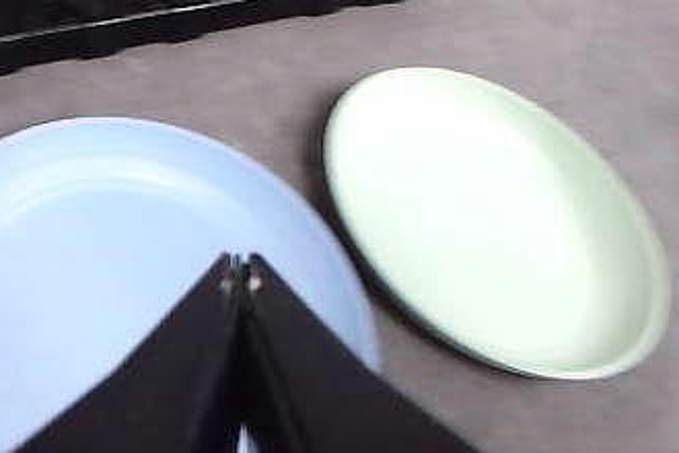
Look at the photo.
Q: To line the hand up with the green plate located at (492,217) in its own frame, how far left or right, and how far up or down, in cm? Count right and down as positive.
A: (14.2, 17.5)
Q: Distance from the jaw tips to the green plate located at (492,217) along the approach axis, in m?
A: 0.353
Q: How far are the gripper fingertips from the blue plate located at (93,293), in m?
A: 0.279
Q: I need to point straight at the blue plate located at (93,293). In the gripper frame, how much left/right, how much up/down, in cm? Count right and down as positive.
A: (-6.2, 14.6)
